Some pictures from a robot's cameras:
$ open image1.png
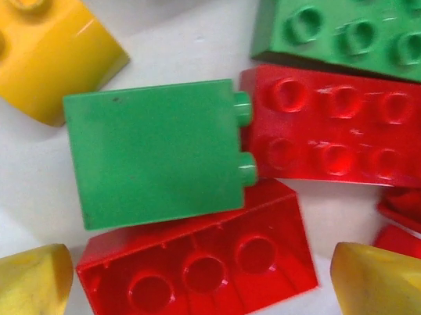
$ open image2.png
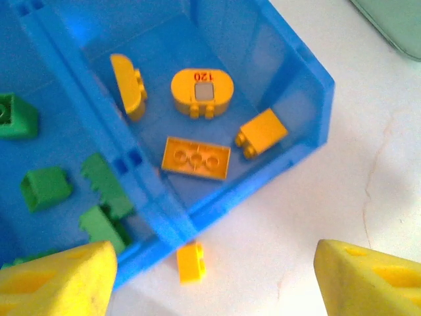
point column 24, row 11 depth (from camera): 18.1 cm
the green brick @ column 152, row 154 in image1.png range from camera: 7.0 cm
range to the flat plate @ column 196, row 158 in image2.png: 25.7 cm
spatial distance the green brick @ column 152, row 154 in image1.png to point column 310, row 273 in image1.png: 6.0 cm
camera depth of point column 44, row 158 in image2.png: 26.6 cm
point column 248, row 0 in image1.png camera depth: 9.8 cm
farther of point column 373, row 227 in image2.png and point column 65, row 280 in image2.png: point column 373, row 227 in image2.png
